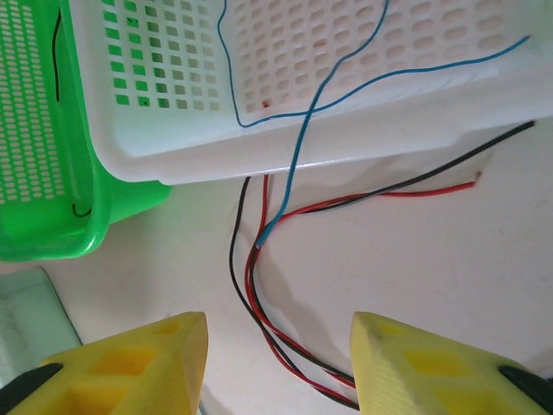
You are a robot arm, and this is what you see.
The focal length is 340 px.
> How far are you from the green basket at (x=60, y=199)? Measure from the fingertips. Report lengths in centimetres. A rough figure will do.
43 centimetres
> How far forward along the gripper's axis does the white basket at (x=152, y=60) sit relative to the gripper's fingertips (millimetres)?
183 millimetres
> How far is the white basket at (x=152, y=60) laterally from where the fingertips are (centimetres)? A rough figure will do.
9 centimetres left
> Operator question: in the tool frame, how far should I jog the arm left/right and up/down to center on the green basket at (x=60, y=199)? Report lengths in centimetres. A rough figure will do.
27 centimetres left, 11 centimetres down
